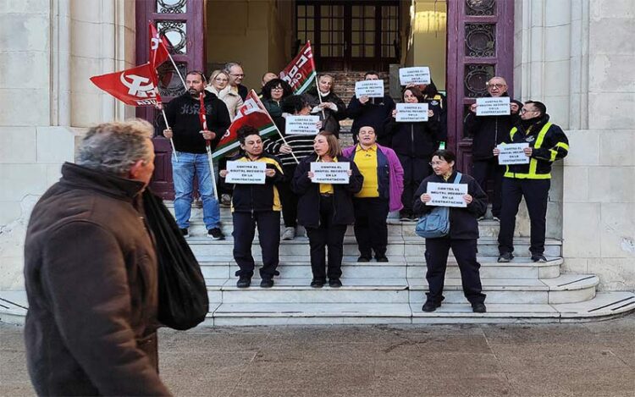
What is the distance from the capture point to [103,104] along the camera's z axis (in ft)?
31.8

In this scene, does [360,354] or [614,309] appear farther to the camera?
[614,309]

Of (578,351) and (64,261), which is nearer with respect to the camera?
(64,261)

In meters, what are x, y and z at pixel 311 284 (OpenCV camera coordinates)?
(-0.06, 1.00, 8.05)

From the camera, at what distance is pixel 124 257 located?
252 centimetres

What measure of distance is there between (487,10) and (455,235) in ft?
14.2

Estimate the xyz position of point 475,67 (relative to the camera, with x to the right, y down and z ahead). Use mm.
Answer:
(2305, -1915, 10172)

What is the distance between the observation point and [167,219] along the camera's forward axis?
3.09 metres

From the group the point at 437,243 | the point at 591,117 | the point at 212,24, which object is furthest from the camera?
the point at 212,24

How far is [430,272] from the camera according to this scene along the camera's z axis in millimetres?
7594

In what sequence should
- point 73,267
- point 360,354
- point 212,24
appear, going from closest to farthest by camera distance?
point 73,267, point 360,354, point 212,24

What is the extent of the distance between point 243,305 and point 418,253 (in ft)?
7.79

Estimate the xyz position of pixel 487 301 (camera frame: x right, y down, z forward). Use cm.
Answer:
(191, 116, 785)

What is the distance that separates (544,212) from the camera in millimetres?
8414

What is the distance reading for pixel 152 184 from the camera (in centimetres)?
1030

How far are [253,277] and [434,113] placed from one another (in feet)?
10.4

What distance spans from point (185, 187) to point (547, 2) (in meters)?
5.42

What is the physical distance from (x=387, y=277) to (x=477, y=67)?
147 inches

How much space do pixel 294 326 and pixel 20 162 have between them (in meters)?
4.37

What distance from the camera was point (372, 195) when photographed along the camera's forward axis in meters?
8.27

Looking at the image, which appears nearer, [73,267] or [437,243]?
[73,267]

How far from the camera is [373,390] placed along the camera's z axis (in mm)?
5336

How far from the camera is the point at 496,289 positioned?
791 centimetres
